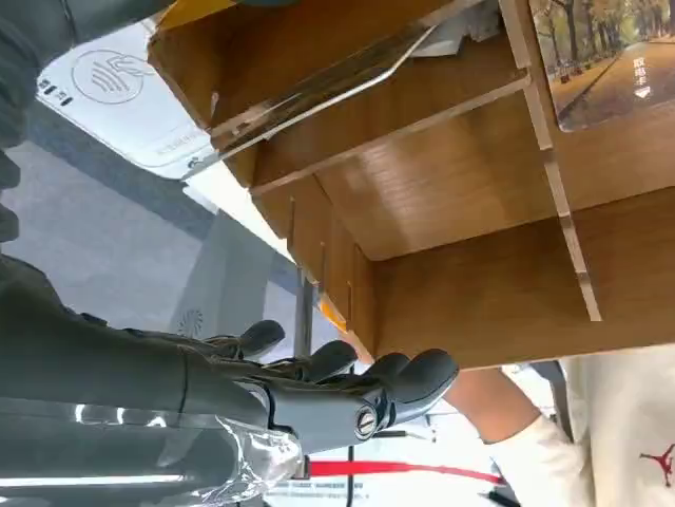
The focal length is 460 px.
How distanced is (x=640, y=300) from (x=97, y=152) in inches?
58.97

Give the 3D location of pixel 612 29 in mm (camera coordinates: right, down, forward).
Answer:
(90, -74, 152)

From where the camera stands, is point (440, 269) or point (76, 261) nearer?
point (440, 269)

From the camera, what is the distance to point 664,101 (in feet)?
0.54

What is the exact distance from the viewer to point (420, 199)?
0.21 m

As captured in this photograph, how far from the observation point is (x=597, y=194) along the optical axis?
0.20 meters

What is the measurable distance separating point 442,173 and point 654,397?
70.7cm

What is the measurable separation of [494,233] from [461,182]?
0.111 ft

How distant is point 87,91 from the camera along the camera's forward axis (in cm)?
20.5

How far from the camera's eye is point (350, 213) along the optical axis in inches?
8.92

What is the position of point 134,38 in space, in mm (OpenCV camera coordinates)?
(-83, -88, 183)

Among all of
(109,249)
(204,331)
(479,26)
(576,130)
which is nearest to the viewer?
(479,26)

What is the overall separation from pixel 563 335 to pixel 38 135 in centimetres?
152.5

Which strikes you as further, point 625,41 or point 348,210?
point 348,210

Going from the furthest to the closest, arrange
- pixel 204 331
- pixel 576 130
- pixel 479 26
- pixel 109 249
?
pixel 109 249 > pixel 204 331 > pixel 576 130 > pixel 479 26

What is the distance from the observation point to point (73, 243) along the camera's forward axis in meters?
1.87

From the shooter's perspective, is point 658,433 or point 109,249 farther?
point 109,249

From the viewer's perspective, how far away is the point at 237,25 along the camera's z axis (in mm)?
177

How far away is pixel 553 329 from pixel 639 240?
0.159ft

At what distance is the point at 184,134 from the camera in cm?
23.2

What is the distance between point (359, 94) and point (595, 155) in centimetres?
9.9

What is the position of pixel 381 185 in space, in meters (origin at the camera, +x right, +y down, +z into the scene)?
(0.020, -0.031, 0.211)

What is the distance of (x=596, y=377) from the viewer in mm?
759
